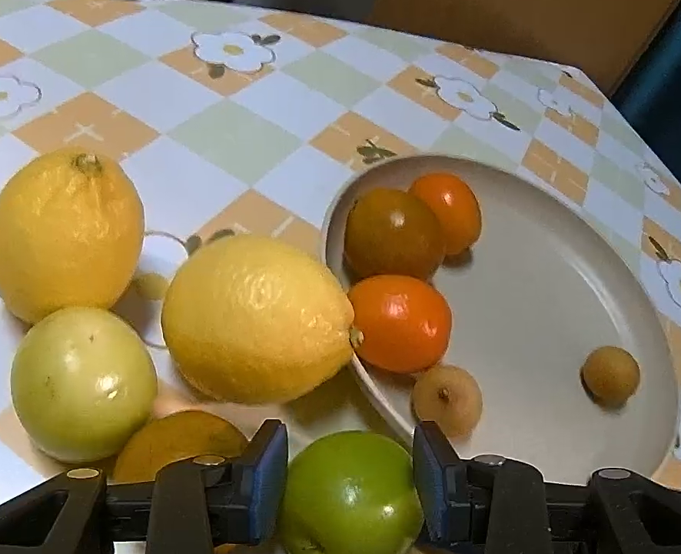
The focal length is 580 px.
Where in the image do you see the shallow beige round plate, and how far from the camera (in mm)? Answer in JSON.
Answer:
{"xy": [563, 272], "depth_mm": 302}

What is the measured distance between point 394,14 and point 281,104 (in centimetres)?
36.8

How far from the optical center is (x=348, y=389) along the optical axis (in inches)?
8.55

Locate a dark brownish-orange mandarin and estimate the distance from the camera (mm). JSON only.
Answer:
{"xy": [393, 234], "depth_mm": 226}

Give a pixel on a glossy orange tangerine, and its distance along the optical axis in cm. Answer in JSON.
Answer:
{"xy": [401, 322], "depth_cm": 20.5}

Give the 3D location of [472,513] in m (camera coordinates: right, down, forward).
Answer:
(0.025, 0.044, 0.100)

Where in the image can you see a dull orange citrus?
(182, 447)

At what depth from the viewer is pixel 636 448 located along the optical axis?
236 millimetres

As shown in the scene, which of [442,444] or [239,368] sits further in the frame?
[239,368]

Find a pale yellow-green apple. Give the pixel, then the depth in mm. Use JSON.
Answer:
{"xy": [82, 384], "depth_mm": 142}

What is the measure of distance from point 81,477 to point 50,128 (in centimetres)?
21.6

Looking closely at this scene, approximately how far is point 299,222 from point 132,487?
18.4 centimetres

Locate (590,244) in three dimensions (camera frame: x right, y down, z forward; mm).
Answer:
(143, -20, 307)

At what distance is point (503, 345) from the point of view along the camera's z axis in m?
0.26

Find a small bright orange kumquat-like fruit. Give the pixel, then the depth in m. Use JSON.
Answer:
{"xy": [449, 212], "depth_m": 0.260}

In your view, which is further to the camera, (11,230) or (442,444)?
(11,230)

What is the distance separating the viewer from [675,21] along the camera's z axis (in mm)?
544

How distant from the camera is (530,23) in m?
0.59

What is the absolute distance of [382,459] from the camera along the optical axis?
0.15 m

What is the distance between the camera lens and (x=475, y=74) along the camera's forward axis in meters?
0.46

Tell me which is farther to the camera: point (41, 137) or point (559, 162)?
point (559, 162)

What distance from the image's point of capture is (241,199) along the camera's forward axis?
0.872 ft

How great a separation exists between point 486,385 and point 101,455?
0.16m
